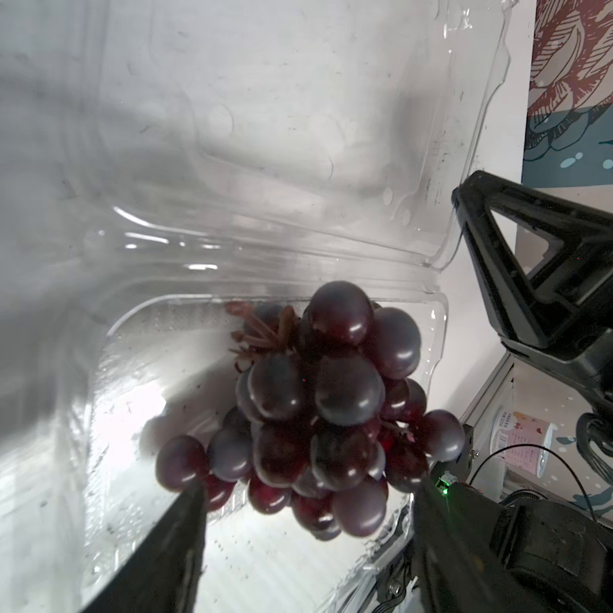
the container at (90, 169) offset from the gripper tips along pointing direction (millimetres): 48
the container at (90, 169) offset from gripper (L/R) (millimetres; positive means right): -66
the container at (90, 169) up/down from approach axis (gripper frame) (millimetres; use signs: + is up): 74
